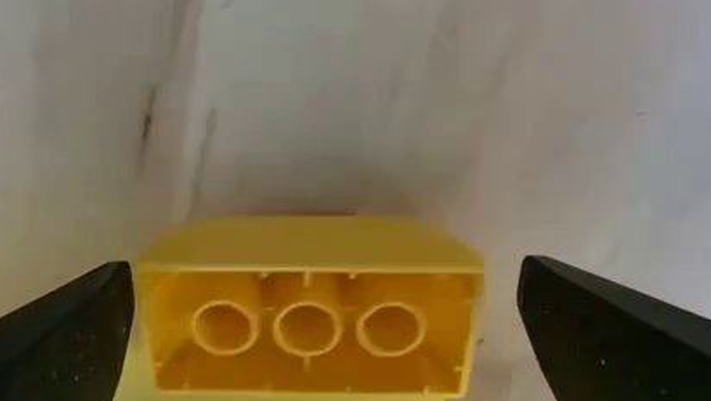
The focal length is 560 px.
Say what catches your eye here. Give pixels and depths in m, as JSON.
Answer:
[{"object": "yellow block", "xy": [307, 308], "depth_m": 0.107}]

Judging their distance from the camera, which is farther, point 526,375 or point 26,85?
point 526,375

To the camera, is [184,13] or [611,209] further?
[611,209]

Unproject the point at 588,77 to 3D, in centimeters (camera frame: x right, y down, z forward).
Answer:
(4.4, -2.4, 11.4)

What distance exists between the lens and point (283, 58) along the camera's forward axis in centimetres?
10.7

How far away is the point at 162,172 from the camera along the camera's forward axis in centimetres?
11.5

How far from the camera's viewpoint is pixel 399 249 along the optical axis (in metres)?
0.107

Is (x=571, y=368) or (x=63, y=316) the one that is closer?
(x=63, y=316)

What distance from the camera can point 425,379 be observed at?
110mm

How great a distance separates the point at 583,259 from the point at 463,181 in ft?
0.113

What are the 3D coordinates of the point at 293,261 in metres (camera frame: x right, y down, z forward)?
(-0.011, 0.011, 0.099)

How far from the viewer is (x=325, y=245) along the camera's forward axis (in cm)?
10.7

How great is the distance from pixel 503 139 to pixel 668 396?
5.6 cm

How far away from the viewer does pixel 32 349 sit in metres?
0.066

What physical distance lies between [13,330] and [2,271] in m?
0.062

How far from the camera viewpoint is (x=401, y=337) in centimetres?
10.8

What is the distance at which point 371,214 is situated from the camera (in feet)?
0.402

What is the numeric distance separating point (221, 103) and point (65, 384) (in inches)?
2.31
